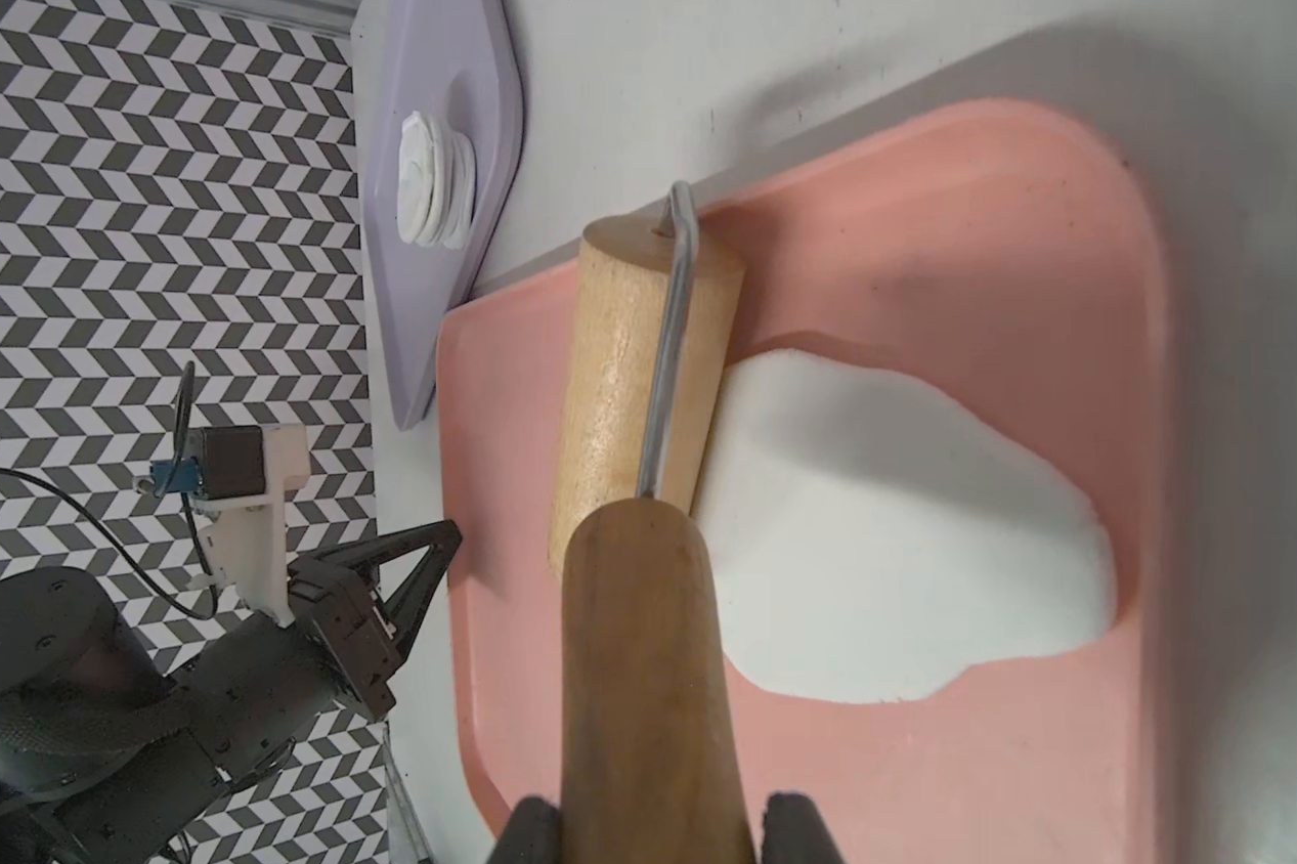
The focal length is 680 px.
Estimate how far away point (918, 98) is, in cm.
13.7
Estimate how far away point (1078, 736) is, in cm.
12.0
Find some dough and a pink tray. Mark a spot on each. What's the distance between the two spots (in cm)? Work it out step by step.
Dough: pixel (900, 553), depth ≈ 14.3 cm
Pink tray: pixel (977, 850), depth ≈ 13.9 cm
Gap across the image ≈ 5.7 cm
Depth gap = 14.3 - 13.9 = 0.4 cm
Distance = sqrt(gap across the image^2 + depth gap^2) = sqrt(5.7^2 + 0.4^2) = 5.7 cm
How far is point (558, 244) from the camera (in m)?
0.28
